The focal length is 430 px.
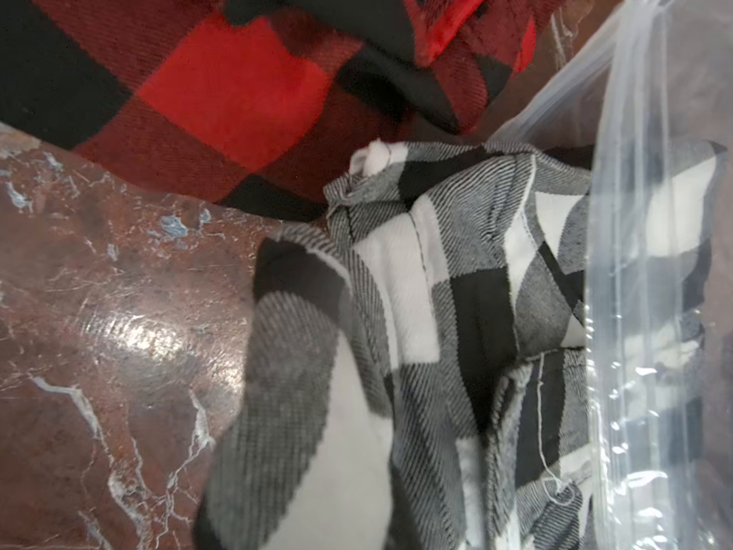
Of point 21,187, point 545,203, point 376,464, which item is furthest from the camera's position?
point 21,187

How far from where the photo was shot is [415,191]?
0.404 ft

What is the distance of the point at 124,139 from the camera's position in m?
0.118

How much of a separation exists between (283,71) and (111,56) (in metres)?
0.044

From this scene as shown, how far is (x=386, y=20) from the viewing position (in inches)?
4.45

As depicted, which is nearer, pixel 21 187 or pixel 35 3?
pixel 35 3

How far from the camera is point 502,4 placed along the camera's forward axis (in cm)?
13.5

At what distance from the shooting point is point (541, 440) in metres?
0.131

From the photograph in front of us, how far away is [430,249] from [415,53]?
0.055 metres

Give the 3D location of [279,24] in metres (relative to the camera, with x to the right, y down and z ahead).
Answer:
(-0.024, -0.065, 0.114)

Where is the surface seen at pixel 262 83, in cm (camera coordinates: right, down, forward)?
(-3.0, -5.2, 11.9)

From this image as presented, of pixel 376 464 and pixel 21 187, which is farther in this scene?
pixel 21 187

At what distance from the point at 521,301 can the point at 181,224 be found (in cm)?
13.5

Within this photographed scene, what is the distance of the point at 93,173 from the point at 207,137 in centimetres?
7.2

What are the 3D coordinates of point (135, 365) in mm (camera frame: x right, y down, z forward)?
(-101, 36, 187)

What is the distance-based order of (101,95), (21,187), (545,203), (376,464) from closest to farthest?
(376,464)
(101,95)
(545,203)
(21,187)

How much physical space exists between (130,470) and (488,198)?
0.633 feet

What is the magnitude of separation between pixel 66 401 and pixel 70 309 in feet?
0.128

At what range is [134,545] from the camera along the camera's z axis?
8.24 inches

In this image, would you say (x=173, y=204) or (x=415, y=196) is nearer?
(x=415, y=196)

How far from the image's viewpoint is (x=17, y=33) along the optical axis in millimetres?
96

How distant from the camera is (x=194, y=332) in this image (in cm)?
18.9

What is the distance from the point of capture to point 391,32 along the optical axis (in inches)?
4.54
